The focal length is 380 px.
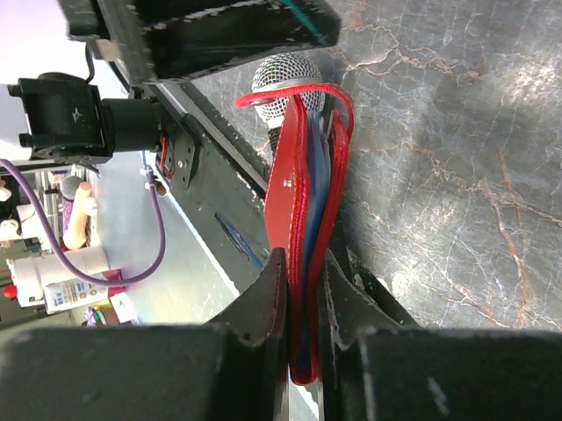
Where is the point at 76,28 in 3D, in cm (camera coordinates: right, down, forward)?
(-7.0, -6.3, 13.5)

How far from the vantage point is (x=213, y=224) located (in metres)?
0.428

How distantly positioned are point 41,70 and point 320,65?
0.591 meters

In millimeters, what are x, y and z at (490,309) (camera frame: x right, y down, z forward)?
(115, 54, 200)

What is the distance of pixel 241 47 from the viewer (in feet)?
0.503

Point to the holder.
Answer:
[293, 189]

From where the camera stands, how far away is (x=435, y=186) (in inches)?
8.40

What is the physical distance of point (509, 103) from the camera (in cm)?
17.5

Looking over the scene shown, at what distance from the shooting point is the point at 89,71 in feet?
2.280

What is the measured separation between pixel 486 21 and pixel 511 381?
0.656 ft

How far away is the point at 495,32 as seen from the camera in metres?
0.175

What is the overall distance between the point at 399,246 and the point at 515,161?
0.288 feet

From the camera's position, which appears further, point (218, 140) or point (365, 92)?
point (218, 140)

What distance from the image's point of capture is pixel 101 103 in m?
0.431

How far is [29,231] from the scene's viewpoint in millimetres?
1333

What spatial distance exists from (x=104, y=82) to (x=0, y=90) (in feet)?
0.945

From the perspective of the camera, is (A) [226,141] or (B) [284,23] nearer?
(B) [284,23]
